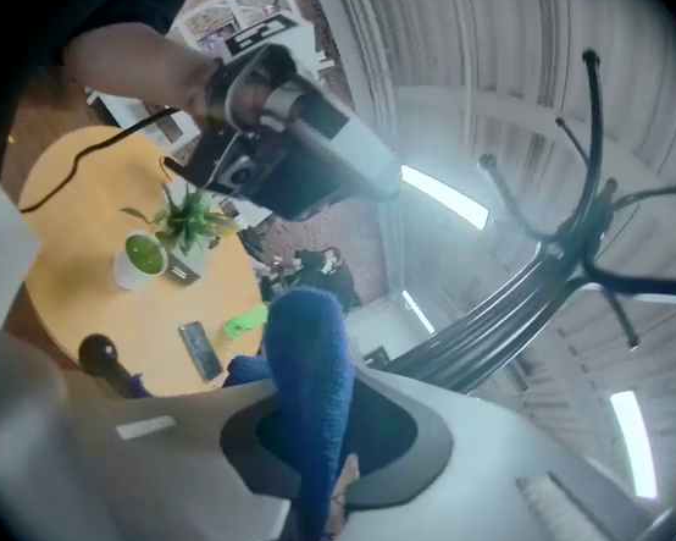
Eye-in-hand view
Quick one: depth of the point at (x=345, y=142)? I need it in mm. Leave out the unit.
101
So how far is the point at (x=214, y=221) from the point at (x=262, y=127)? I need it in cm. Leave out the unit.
27.6
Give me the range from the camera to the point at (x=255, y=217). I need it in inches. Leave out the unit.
27.2
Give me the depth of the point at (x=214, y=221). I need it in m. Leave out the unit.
0.319
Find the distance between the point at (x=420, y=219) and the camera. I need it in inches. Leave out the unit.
115.8
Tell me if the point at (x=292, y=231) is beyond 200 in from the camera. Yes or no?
no
